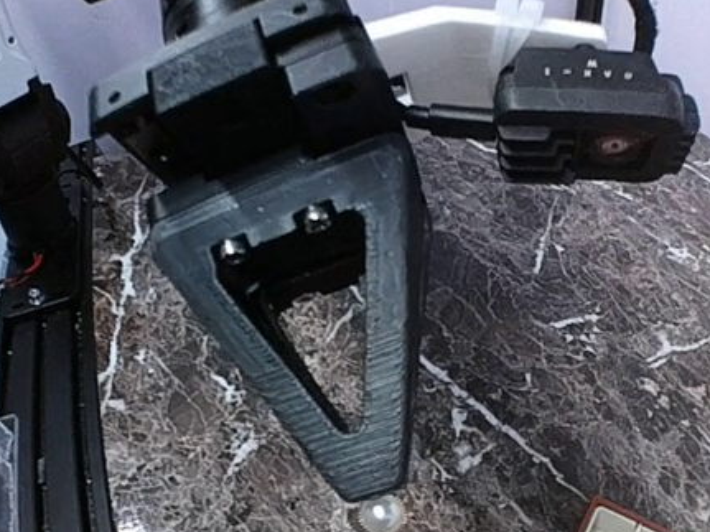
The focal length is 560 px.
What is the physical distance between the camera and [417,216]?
0.128m

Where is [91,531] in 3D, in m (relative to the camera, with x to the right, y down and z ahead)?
(-0.145, 0.142, 0.261)

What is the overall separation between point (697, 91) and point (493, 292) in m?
0.499

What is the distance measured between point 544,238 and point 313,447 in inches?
14.50

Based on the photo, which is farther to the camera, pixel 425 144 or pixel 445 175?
pixel 425 144

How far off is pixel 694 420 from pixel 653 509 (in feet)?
0.244

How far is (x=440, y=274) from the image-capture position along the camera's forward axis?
412 mm

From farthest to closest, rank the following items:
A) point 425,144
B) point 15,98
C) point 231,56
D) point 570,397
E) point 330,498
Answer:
1. point 425,144
2. point 15,98
3. point 570,397
4. point 330,498
5. point 231,56

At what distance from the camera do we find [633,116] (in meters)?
0.122

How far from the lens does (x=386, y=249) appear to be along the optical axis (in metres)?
0.123

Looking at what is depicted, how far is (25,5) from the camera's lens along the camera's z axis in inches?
19.57

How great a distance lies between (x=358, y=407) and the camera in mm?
322

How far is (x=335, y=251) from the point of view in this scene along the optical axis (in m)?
0.139

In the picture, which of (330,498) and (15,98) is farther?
(15,98)

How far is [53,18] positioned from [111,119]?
547 millimetres

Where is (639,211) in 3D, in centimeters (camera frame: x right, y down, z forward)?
(26.2, -5.4, 47.5)

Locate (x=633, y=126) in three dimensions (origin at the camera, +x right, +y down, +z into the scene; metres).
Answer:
(0.068, -0.035, 0.124)

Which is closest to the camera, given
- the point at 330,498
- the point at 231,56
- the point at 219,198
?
the point at 231,56

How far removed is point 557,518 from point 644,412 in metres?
0.096

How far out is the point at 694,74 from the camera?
630 mm

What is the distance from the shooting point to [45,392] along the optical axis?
0.332 meters

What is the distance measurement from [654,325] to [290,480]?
0.893 ft

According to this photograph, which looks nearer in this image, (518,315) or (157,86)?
(157,86)
